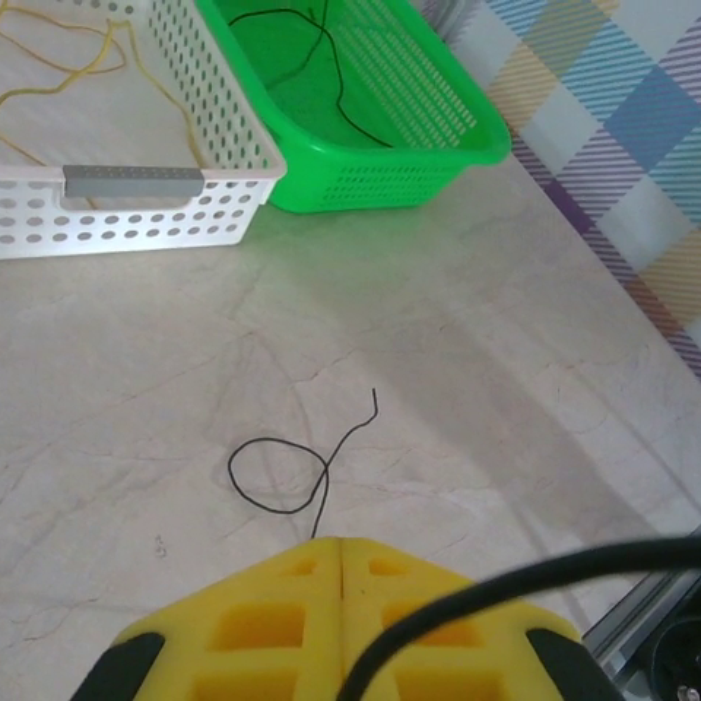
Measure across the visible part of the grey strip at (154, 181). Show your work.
True size ≈ 7.7 cm
Edges: (66, 181), (203, 181)
Apparent size = 203 − 66 = 137 px
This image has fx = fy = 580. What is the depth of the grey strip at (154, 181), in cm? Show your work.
Distance = focal length × true size ÷ apparent size = 580 × 7.7 ÷ 137 = 32.6 cm
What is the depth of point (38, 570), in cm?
27.2
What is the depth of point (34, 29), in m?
0.480
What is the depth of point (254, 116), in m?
0.406
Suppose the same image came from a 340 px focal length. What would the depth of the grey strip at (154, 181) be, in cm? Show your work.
Distance = focal length × true size ÷ apparent size = 340 × 7.7 ÷ 137 = 19.1 cm
